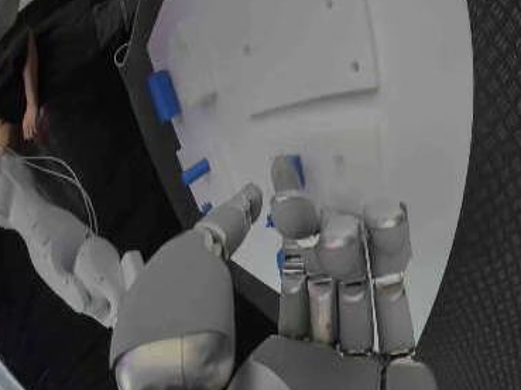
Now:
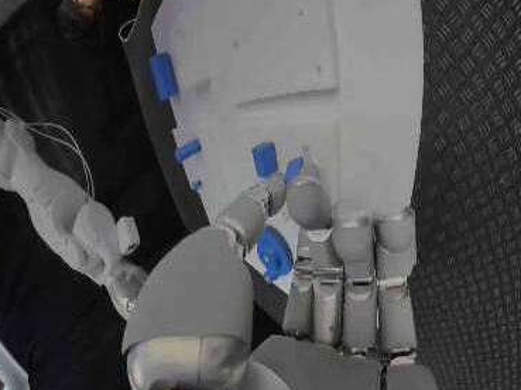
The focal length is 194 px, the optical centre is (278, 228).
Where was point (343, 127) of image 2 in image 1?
[383, 131]
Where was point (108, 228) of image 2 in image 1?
[112, 265]
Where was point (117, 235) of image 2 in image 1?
[123, 273]
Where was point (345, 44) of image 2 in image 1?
[382, 37]
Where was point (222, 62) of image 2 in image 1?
[231, 71]
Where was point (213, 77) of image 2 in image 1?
[221, 88]
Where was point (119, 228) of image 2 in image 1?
[124, 265]
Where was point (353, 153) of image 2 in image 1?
[395, 159]
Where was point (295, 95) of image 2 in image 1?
[324, 98]
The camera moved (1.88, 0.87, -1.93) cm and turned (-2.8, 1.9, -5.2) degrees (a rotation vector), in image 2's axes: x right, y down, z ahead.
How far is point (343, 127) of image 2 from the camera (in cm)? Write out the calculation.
In image 1: (383, 131)
Lens distortion: too large to triangulate
Depth ≈ 11.6 cm
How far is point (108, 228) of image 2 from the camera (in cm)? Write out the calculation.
In image 1: (112, 265)
Lens distortion: too large to triangulate
Depth ≈ 26.0 cm
